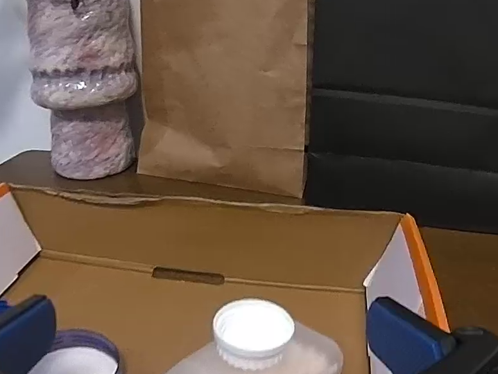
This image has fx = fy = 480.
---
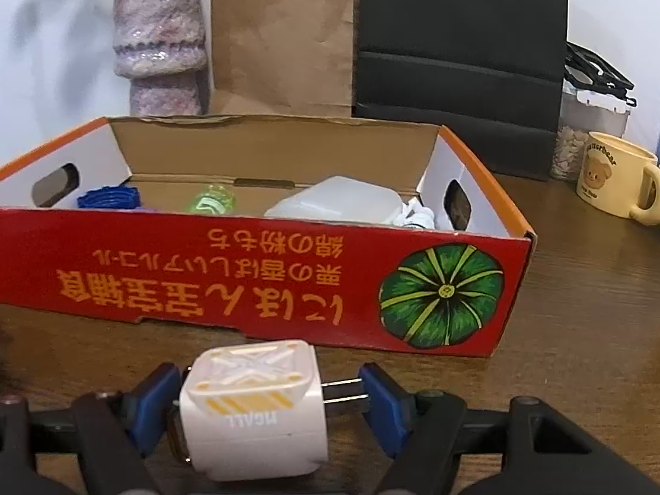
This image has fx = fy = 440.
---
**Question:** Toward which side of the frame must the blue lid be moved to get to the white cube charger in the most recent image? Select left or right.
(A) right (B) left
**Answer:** A

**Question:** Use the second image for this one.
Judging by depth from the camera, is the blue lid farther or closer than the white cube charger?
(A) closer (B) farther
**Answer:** B

